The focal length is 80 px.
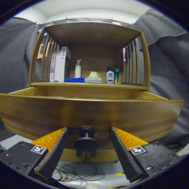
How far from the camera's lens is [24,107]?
0.12 meters

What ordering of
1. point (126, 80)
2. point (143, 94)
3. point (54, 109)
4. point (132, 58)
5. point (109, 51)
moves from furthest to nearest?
point (109, 51) → point (126, 80) → point (132, 58) → point (143, 94) → point (54, 109)

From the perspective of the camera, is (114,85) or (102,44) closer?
(114,85)

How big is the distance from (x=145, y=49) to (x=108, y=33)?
0.25 meters

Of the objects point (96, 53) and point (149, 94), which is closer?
point (149, 94)

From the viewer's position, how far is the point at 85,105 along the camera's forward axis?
13.1 centimetres

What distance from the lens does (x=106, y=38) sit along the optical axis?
442 millimetres

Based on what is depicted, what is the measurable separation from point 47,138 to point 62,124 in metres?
0.05

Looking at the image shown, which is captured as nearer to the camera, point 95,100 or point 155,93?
point 95,100

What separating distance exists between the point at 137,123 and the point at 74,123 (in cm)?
12.3

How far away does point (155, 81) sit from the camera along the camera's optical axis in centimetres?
73.4

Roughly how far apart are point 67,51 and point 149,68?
483mm

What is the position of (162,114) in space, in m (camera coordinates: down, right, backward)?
(0.056, 0.166, -0.150)

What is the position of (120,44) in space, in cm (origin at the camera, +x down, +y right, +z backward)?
(-43.5, 19.9, -51.4)

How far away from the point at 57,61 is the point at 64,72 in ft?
0.32

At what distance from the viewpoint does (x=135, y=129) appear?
0.15 meters

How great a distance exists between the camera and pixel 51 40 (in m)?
0.38

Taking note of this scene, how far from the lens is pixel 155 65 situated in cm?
71.9

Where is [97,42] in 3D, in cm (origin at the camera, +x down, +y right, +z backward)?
(-44.6, 2.5, -51.9)

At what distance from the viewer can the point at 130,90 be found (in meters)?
0.38

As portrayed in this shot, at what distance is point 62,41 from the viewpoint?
0.47m

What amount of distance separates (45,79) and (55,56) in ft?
0.59

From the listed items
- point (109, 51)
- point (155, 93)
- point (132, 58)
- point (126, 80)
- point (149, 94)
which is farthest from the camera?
point (155, 93)
